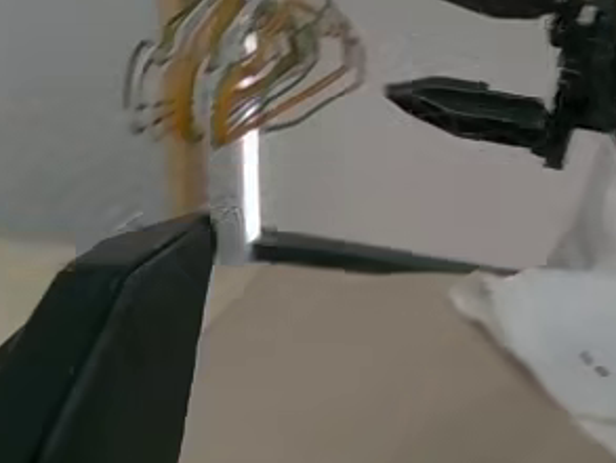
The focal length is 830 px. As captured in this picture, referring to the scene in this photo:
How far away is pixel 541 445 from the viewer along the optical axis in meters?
0.47

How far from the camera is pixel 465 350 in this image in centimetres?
58.1

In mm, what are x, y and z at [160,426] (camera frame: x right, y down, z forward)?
(-14, 19, 85)

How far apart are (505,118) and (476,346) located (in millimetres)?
270

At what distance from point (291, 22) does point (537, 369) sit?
0.39 m

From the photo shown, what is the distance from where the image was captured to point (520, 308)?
62.8 cm

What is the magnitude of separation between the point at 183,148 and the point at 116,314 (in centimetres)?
64.2

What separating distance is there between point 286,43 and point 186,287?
2.182ft

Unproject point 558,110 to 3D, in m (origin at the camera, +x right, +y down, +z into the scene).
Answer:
(0.108, -0.052, 0.347)

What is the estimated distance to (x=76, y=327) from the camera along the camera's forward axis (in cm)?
7.4

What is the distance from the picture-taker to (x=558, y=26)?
336mm

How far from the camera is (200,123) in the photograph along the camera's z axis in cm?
64.5

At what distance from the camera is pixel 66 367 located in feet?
0.23

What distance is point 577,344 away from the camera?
1.904ft

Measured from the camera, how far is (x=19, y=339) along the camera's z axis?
75 millimetres

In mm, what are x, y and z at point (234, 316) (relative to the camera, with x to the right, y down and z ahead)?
(-55, 66, 660)

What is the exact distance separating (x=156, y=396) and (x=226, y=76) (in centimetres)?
60.2
